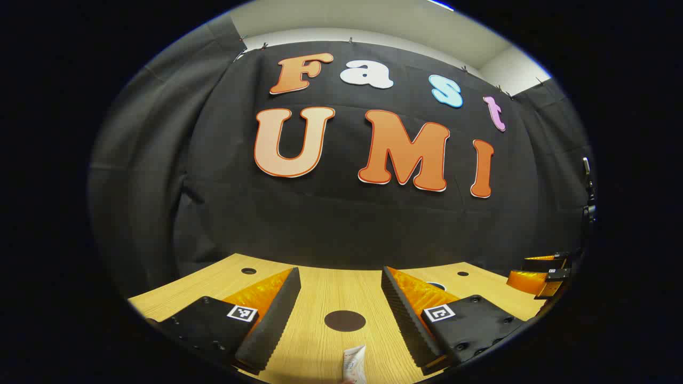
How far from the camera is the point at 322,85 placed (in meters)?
0.639

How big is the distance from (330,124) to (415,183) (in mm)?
457

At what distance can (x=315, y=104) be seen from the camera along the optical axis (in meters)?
0.643

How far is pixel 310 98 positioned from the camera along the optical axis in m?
0.641

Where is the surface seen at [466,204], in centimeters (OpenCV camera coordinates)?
(63.4, 3.6, 69.7)

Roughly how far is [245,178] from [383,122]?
0.653 m

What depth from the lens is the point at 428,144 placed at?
26.12 inches

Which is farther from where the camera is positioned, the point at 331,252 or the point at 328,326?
the point at 331,252

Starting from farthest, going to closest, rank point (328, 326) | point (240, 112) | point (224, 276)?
point (240, 112)
point (224, 276)
point (328, 326)

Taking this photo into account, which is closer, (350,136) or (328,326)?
(328,326)

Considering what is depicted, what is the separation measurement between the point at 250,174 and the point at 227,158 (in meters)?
0.159

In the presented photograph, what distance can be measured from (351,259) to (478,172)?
833 millimetres

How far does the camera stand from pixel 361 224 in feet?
2.260

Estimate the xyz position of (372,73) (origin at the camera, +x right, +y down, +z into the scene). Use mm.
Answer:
(161, -720, 644)

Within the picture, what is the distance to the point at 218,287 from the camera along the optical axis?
37.0 cm

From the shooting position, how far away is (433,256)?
2.351ft

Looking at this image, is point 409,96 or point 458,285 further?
point 409,96

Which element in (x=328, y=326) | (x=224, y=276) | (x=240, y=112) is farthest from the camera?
(x=240, y=112)

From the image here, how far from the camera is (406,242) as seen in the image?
2.311ft

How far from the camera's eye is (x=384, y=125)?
65.3cm

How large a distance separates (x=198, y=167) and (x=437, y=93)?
1298 millimetres

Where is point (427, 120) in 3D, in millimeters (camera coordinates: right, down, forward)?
(412, -417, 664)

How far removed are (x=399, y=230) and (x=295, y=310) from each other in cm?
54.1
